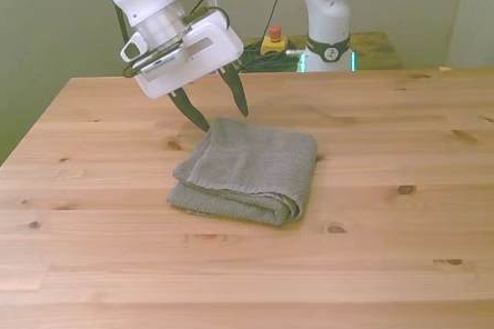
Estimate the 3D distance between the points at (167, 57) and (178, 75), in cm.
3.5
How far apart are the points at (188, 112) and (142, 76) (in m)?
0.101
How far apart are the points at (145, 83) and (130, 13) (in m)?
0.134
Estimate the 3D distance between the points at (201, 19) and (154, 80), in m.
0.143
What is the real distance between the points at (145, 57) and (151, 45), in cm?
3.8
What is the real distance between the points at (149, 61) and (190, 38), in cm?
9.0
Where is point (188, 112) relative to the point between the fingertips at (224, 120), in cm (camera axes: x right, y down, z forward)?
-6.5, -1.4, -0.2
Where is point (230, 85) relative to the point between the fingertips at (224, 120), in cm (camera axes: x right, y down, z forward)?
1.4, -6.1, -5.2
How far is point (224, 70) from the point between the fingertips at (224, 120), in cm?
10.6
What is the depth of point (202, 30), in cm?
68.8
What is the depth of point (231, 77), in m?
0.735
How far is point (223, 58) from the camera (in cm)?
70.3
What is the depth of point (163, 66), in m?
0.741
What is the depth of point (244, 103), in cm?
76.4
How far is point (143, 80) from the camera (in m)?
0.762
